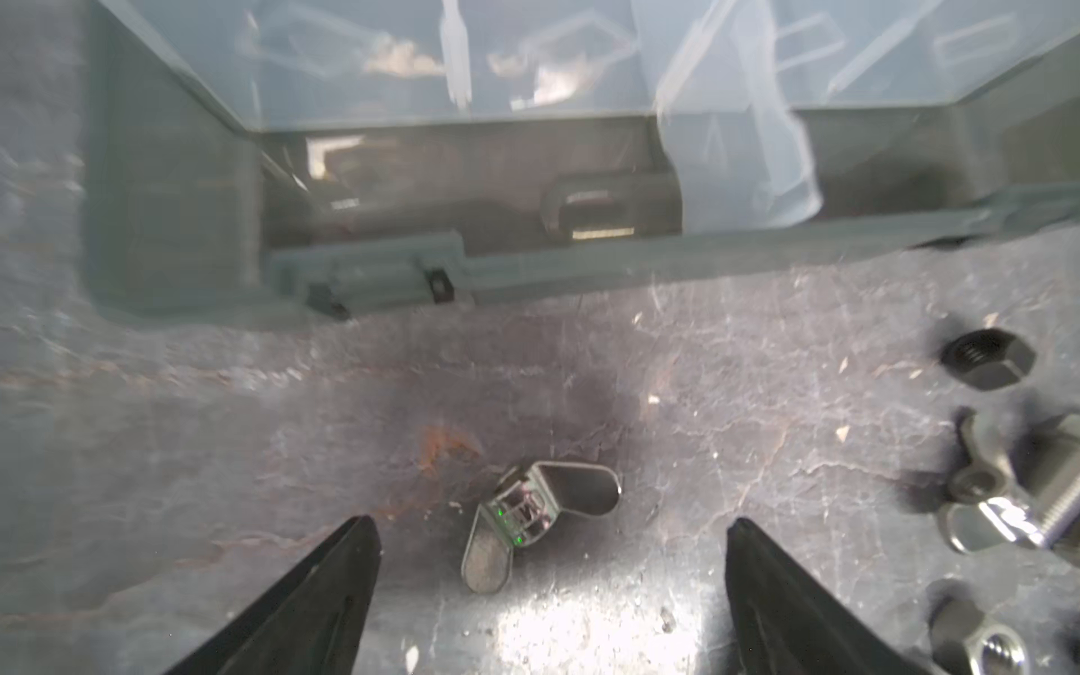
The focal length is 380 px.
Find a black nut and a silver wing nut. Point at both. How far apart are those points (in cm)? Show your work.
Black nut: at (988, 359), depth ≈ 13.9 cm
Silver wing nut: at (540, 508), depth ≈ 12.5 cm
Offset across the image ≈ 17.1 cm
Depth offset = 13.9 - 12.5 = 1.4 cm
Straight-line distance = √(offset across the image² + depth offset²) = √(17.1² + 1.4²) = 17.2 cm
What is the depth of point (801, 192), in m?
0.088
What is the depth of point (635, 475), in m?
0.131
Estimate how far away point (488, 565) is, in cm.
12.0
